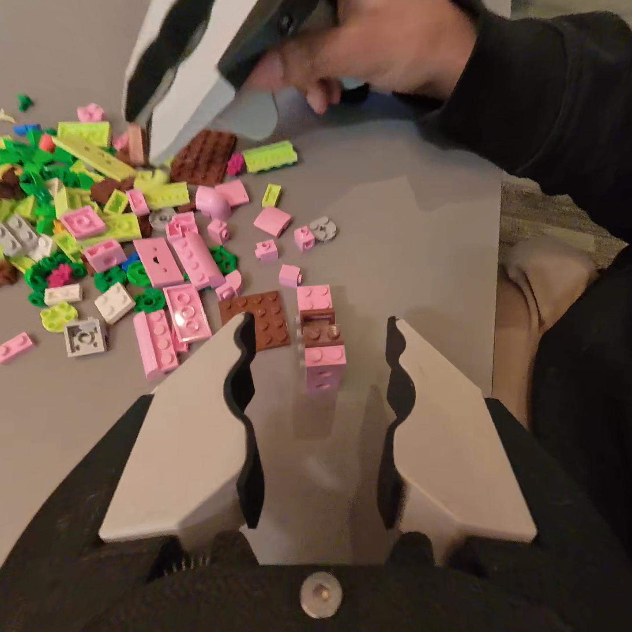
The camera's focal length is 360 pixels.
<question>Which is nearer in depth, the surface at <618, 107> or the surface at <617, 527>? Tell me briefly.</question>
<answer>the surface at <617, 527></answer>
<question>For this photo, is the surface at <259, 376> or the surface at <17, 111> closer to the camera? Tell me briefly.</question>
<answer>The surface at <259, 376>.</answer>
<question>At what distance from the camera does the surface at <596, 195> appear? Tell me briefly.</question>
<answer>About 26.8 cm.</answer>
<question>What is the distance between the surface at <17, 111> and the surface at <515, 170>, measured point to point? Answer in a sentence.</question>
<answer>That's roughly 34.5 cm.</answer>
<question>Measure the surface at <617, 527> to the surface at <618, 107>, straight line. Tell me briefly.</question>
<answer>Estimated: 25.1 cm.</answer>
